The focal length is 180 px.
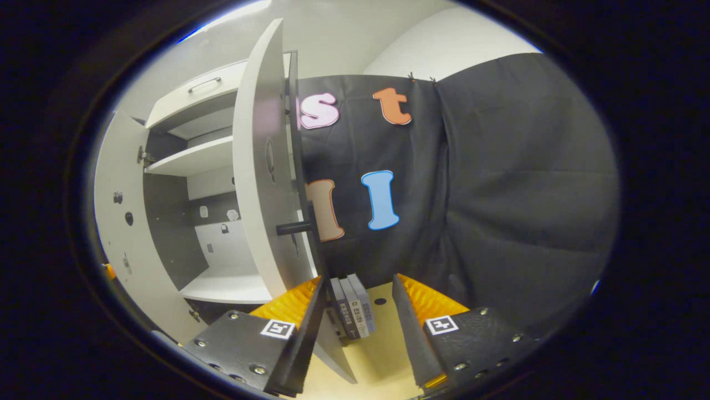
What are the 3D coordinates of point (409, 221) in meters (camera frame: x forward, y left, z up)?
(0.772, -0.240, -0.089)

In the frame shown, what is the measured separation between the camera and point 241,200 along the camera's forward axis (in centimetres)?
8.9

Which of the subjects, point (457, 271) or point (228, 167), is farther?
point (457, 271)

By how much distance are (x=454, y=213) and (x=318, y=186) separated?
650mm

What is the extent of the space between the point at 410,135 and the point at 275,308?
34.60 inches

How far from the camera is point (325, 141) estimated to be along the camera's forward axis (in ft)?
2.265

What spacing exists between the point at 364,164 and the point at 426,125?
425mm

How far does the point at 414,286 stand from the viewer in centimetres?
11.8

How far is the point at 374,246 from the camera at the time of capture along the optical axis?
0.744 metres

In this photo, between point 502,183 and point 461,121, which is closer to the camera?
point 502,183

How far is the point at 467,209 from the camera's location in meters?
0.709

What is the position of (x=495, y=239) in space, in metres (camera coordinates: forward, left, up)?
(0.576, -0.592, -0.167)

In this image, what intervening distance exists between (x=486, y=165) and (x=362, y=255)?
70.2cm

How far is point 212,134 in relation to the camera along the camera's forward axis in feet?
1.352

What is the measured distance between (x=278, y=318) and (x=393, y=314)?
24.13 inches

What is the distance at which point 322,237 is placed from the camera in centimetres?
68.8

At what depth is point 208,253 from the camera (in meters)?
0.456

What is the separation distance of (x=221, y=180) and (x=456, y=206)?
0.982m

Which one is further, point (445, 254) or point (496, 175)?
point (445, 254)

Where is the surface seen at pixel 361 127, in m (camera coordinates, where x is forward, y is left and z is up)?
(0.718, -0.023, 0.382)

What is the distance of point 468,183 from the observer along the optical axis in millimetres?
695

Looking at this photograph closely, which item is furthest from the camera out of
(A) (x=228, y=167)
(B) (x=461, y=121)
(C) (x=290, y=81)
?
(B) (x=461, y=121)

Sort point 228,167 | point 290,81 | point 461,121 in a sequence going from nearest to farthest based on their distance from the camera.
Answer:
point 290,81 < point 228,167 < point 461,121
